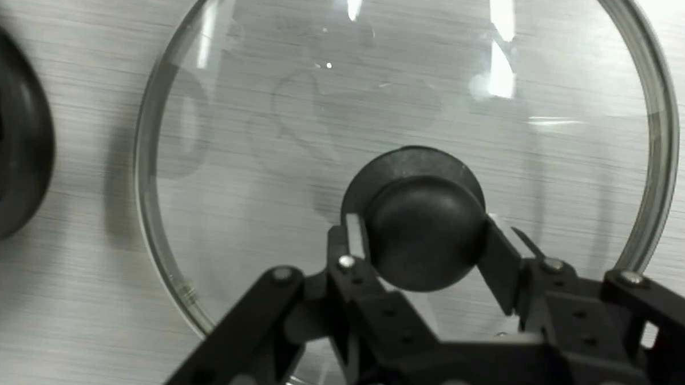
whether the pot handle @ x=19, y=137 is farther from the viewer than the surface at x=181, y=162 no
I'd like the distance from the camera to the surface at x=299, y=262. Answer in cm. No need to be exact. 26 centimeters
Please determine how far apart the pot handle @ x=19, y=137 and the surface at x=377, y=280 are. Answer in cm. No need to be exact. 12 centimeters
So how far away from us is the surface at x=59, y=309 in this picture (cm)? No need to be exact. 27 centimeters
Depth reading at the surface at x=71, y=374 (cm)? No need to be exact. 28 centimeters
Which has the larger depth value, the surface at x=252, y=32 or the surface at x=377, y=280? the surface at x=252, y=32
